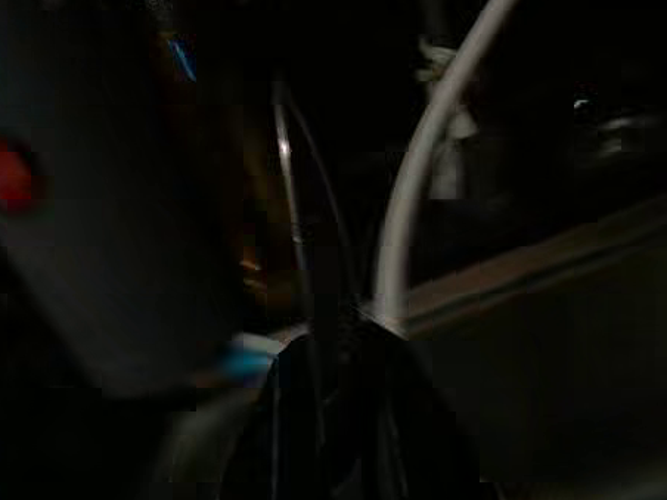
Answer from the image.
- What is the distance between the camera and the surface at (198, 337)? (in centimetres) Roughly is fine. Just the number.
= 35
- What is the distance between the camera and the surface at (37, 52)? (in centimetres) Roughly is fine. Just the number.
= 28
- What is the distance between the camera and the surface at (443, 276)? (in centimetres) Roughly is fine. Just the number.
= 40
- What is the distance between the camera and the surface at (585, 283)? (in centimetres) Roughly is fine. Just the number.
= 38
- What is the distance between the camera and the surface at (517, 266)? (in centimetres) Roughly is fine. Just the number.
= 39
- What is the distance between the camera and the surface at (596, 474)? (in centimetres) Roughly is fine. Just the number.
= 39
